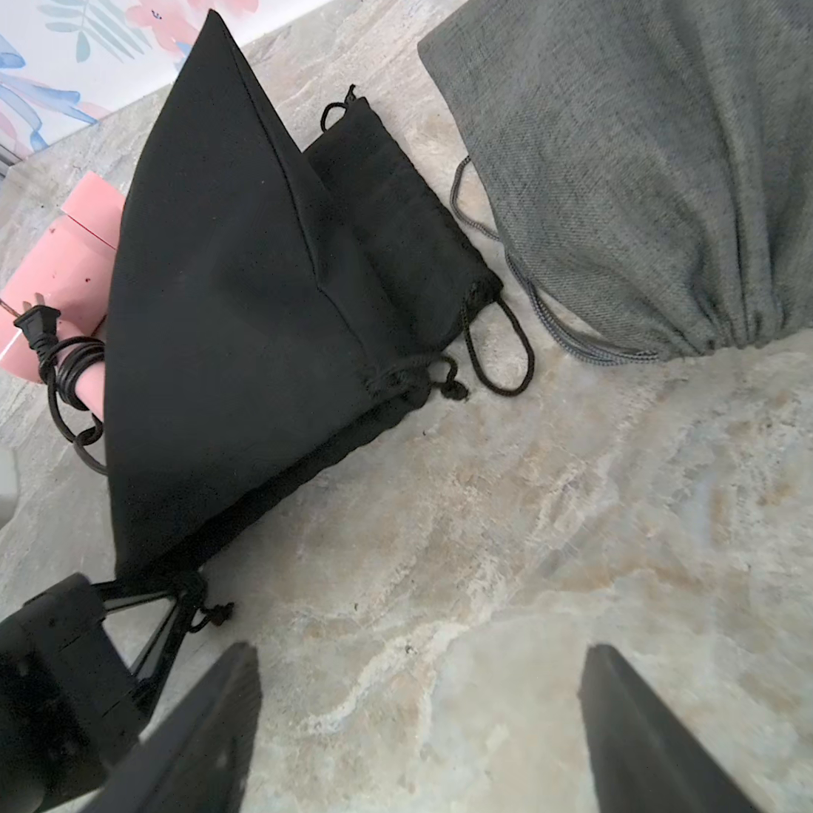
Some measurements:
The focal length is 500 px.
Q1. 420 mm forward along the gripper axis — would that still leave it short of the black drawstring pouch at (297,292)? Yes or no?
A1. No.

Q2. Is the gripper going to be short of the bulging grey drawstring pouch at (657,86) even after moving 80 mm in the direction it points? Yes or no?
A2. Yes.

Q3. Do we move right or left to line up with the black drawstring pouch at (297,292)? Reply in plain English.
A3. Left!

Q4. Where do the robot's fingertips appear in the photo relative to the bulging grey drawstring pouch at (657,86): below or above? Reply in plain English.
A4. The robot's fingertips appear below the bulging grey drawstring pouch at (657,86) in the photo.

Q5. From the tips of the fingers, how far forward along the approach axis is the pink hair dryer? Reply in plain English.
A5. 322 mm along the approach axis.

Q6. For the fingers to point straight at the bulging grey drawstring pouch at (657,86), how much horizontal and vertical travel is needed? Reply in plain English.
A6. Correction is 100 mm right and 101 mm up.

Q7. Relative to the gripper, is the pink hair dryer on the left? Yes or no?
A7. Yes.

